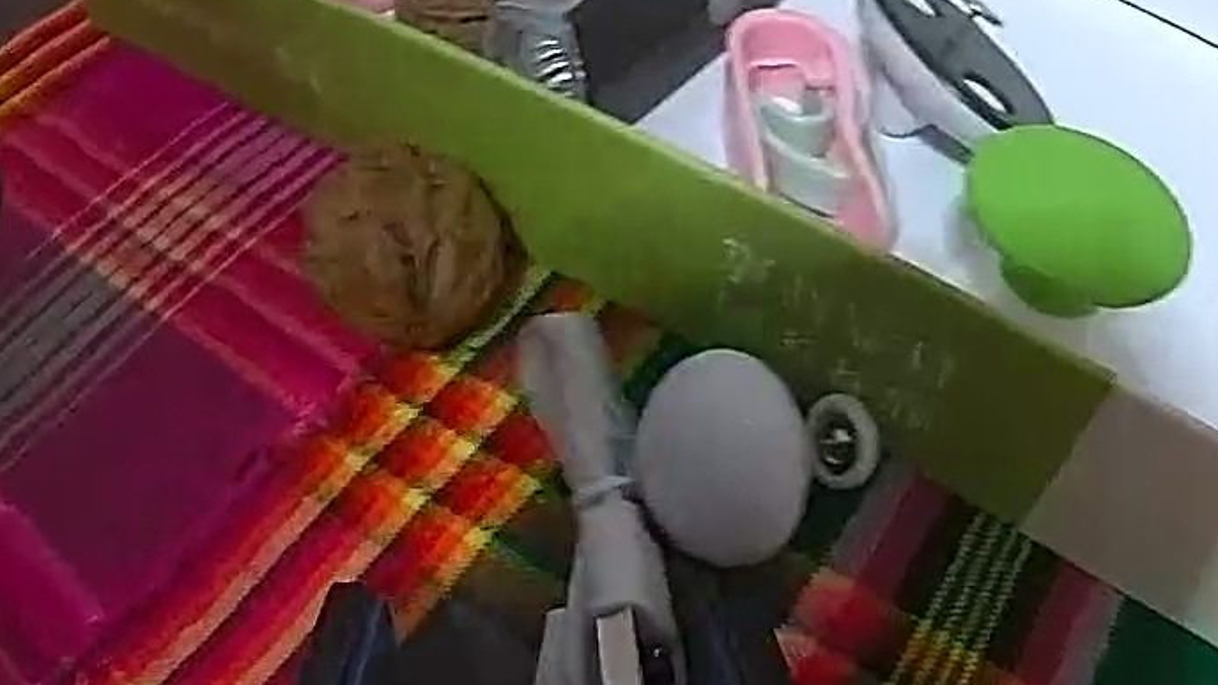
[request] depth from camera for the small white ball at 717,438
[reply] About 124mm from the camera.
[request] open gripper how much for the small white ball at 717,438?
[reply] My estimate is 22mm.
